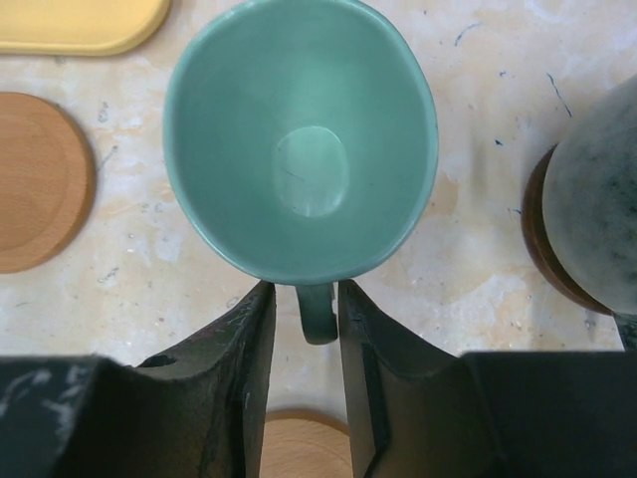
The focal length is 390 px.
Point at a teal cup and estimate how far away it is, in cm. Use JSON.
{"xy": [302, 128], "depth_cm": 17.6}
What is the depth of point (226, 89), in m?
0.141
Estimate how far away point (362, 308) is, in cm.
11.9
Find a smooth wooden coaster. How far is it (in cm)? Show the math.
Position in the image: (47, 168)
Edges: (47, 104), (47, 259)
Apparent size = 259 - 104 = 155 px
True size ~ 7.7 cm
Depth = focal length * true size / apparent size = 390 * 7.7 / 155 = 19.4 cm
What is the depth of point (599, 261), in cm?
12.8
